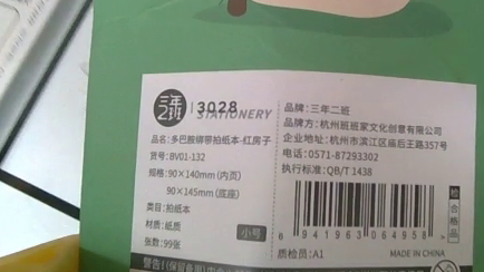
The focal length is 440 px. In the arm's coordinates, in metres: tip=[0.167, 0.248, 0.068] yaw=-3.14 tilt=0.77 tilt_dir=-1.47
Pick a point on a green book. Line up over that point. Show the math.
Green book: at (306, 188)
Where the gripper would land: (299, 258)
Error right in the image ~ 0.003 m
Error up in the image ~ 0.012 m
Image right, in the arm's axes = (cos(yaw), sin(yaw)) = (cos(-3.14), sin(-3.14)) = (-1.000, -0.002)
Image up, in the arm's axes = (-sin(yaw), cos(yaw)) = (0.002, -1.000)
Move = error right * image right + error up * image up = 0.003 * (-1.000, -0.002) + 0.012 * (0.002, -1.000) = (-0.003, -0.012) m
New position = tip + move = (0.167, 0.248) + (-0.003, -0.012) = (0.164, 0.236) m
Length of the move = sqrt((-0.003)**2 + (-0.012)**2) = 0.012 m
Lined up before moving (within 0.02 m)? 0.012 < 0.02, so yes
